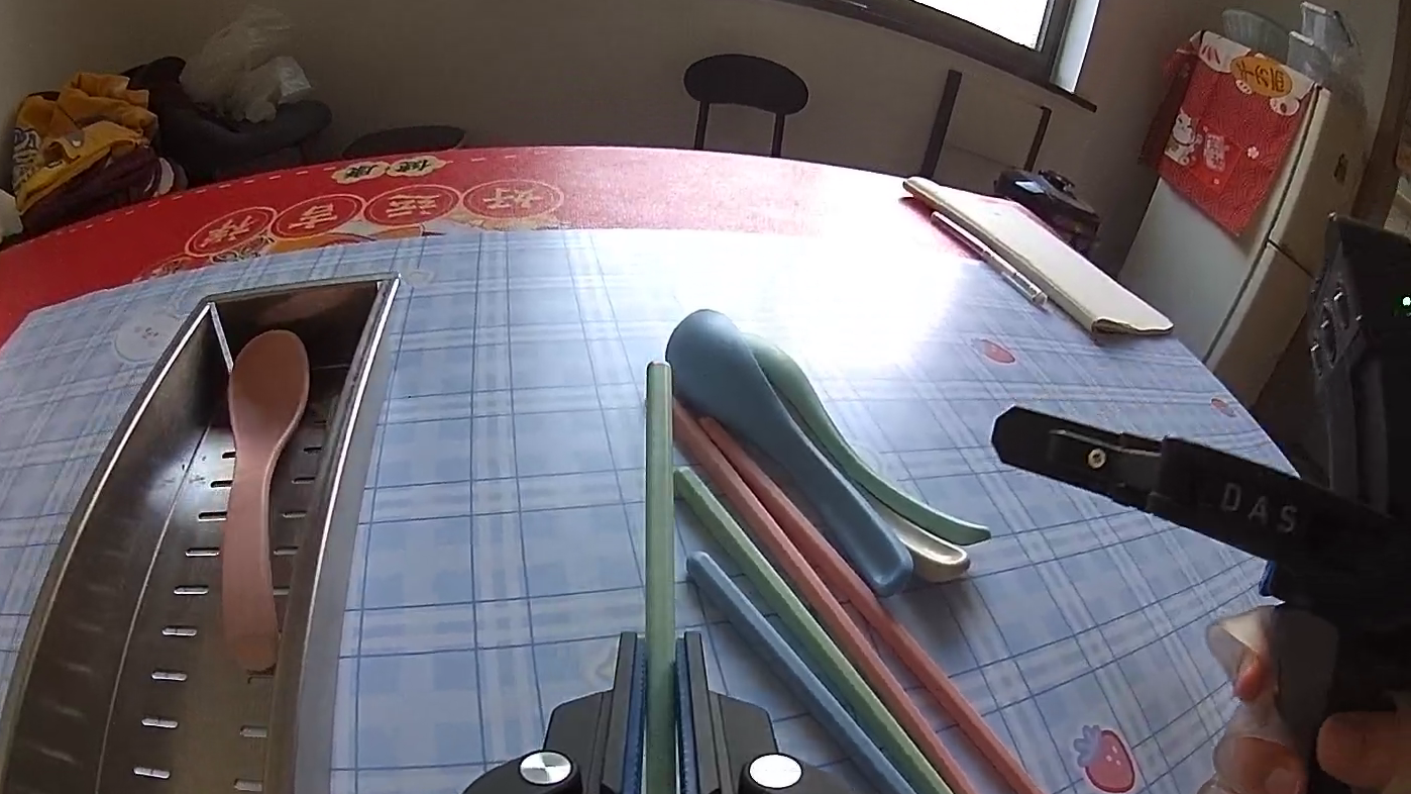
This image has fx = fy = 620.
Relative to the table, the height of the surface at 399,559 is 0.0 centimeters.
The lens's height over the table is 15.7 centimeters.
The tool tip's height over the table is 3.9 centimeters.
